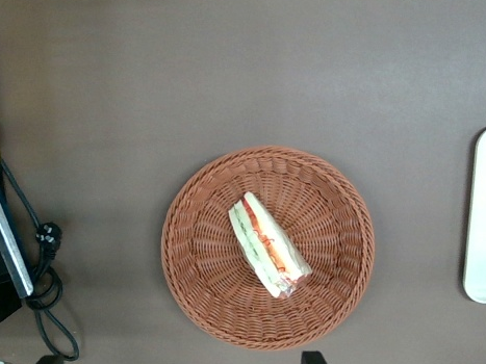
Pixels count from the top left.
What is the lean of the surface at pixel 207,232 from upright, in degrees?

roughly 81°

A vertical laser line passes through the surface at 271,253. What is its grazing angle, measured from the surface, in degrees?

roughly 48°

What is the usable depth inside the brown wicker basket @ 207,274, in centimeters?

roughly 4 centimetres

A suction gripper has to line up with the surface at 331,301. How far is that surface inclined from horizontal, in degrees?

roughly 55°

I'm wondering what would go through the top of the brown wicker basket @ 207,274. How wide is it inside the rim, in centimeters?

roughly 27 centimetres

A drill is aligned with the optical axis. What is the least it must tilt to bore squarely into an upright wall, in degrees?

roughly 83°

